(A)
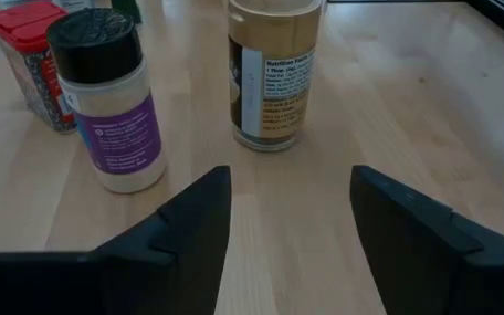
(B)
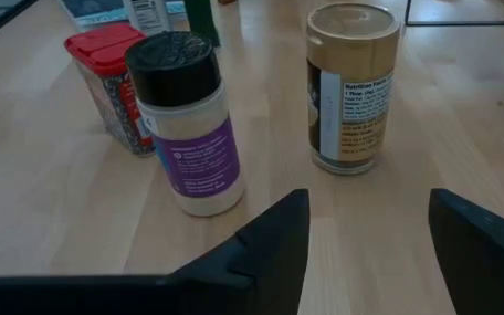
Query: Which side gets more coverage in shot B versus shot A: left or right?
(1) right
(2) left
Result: 2
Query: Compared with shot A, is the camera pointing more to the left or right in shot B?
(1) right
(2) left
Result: 2
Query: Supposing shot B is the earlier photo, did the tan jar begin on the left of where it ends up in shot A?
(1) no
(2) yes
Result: 1
